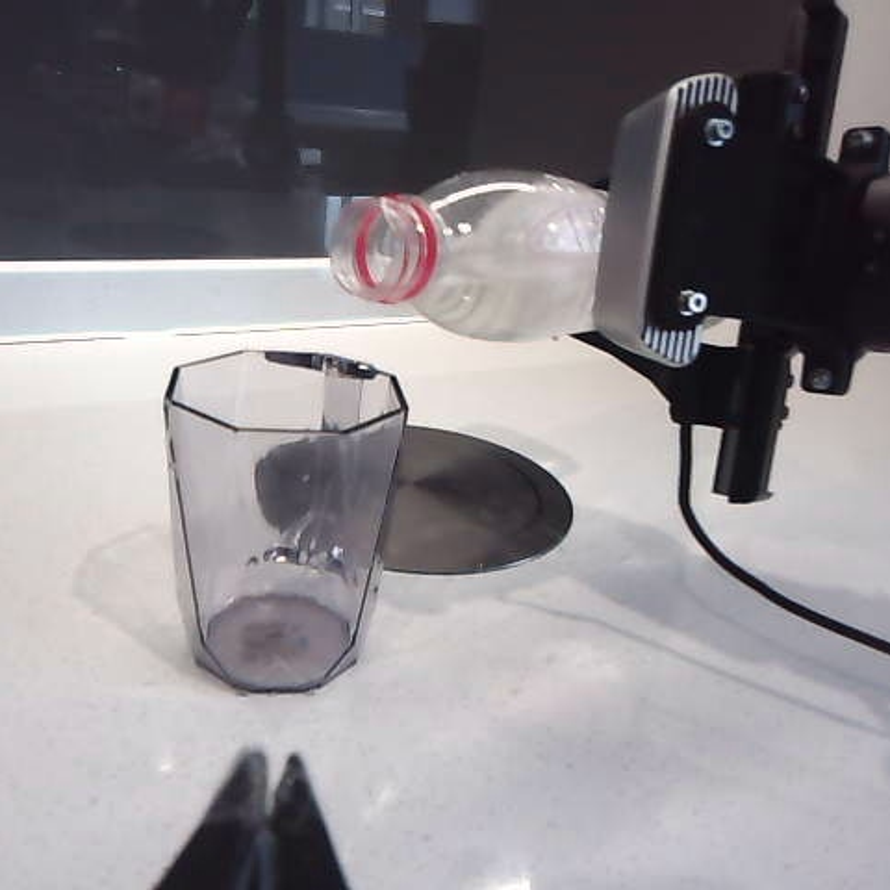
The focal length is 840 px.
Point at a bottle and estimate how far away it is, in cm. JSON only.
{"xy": [494, 251], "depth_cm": 27.6}
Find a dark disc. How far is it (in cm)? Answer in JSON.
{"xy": [477, 508], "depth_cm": 42.9}
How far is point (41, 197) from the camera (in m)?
0.606
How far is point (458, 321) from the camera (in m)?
0.292
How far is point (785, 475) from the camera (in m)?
0.497
